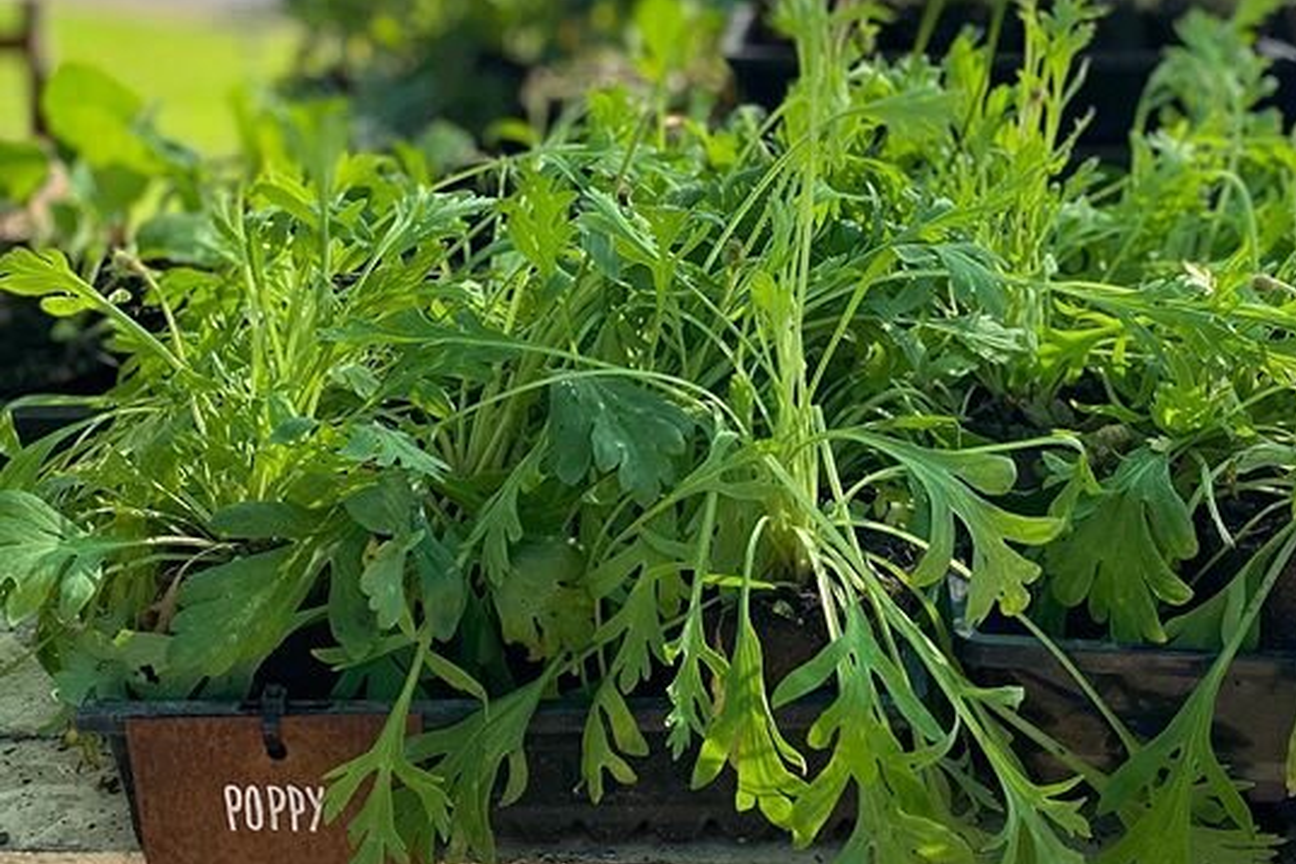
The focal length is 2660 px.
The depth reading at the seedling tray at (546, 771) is ninety-one centimetres.
